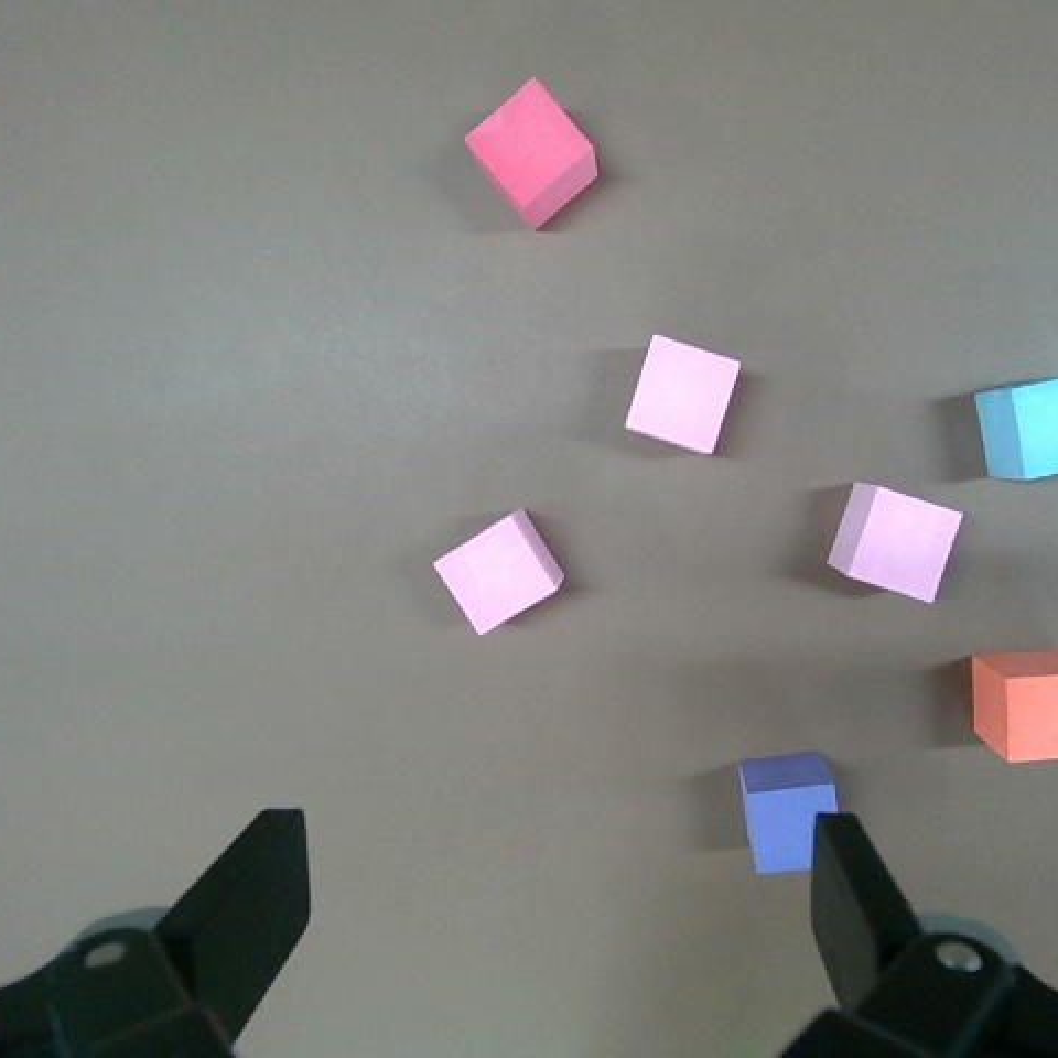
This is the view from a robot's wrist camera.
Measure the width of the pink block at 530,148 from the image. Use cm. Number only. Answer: 6.3
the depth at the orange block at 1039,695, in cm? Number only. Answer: 57.3
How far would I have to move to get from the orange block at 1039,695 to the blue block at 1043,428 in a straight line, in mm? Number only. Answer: 179
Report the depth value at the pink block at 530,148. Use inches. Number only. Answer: 21.3
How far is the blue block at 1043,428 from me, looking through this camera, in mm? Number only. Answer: 554
